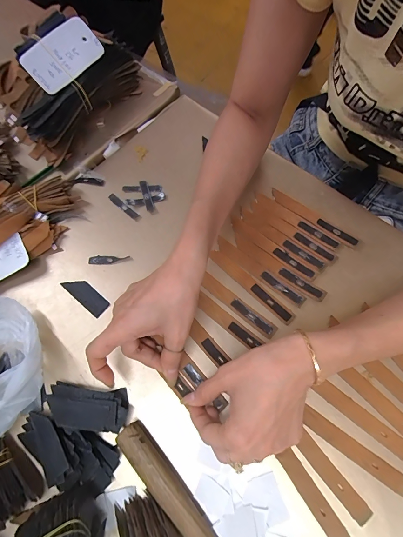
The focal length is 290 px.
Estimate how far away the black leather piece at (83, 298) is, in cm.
34.4
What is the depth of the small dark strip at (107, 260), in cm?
36.0
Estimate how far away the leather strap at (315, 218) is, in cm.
35.9
